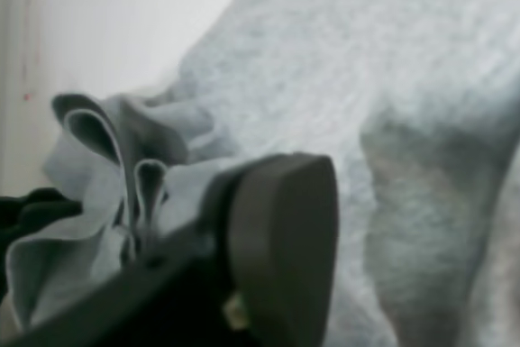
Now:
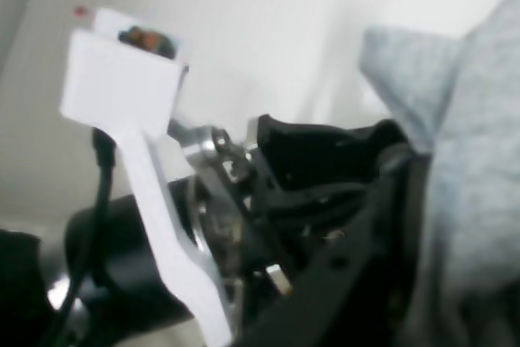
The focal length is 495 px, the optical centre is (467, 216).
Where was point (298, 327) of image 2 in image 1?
on the gripper
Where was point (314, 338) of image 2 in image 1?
on the gripper
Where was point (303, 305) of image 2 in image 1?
on the gripper
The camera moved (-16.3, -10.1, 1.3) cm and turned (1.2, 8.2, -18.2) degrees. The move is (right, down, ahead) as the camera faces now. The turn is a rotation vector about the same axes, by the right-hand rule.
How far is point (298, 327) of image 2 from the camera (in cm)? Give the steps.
Match in image 1: it moves with the camera, so can't triangulate
Depth by eye ≈ 6.9 cm
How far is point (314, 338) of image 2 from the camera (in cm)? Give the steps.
Match in image 1: it moves with the camera, so can't triangulate
Depth by eye ≈ 6.7 cm
